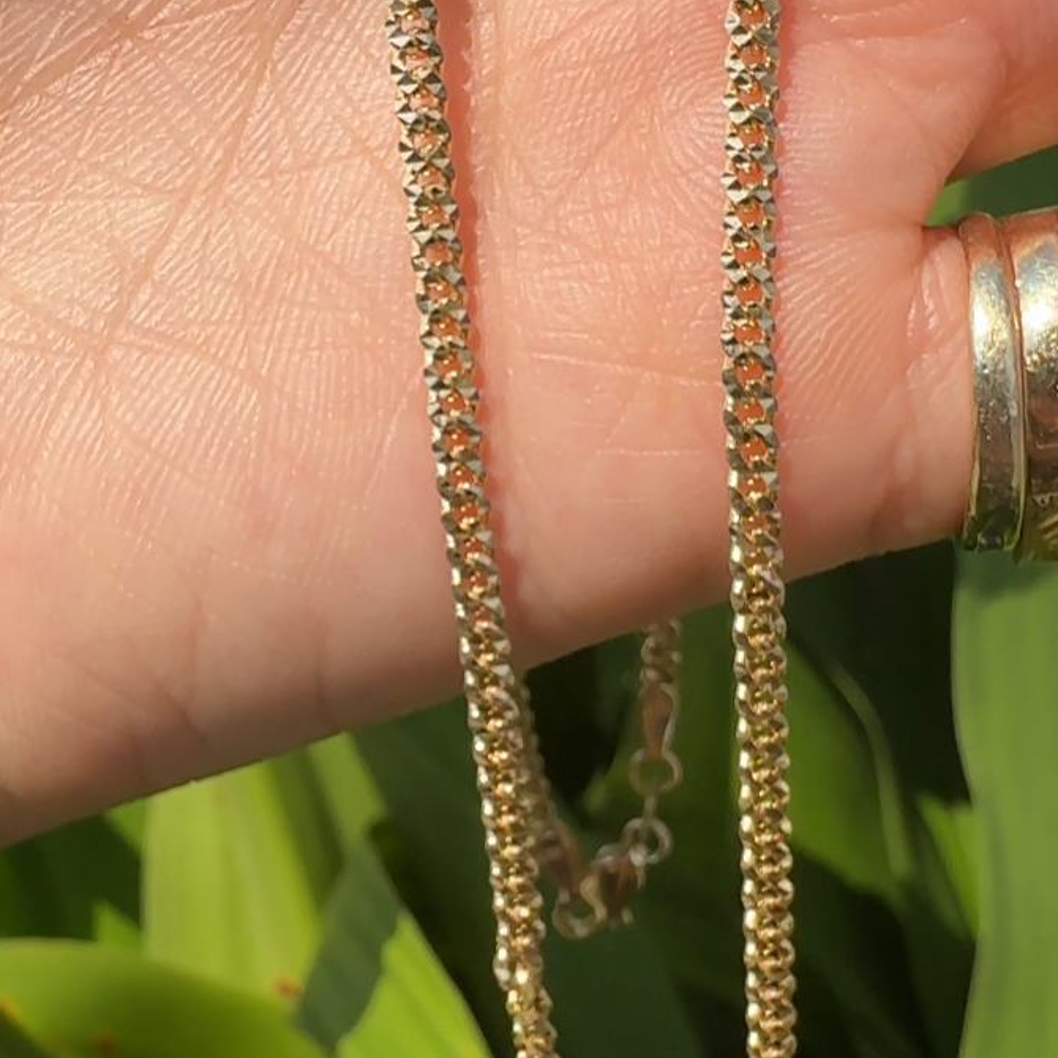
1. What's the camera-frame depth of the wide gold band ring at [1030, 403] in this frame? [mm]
167 mm from the camera.
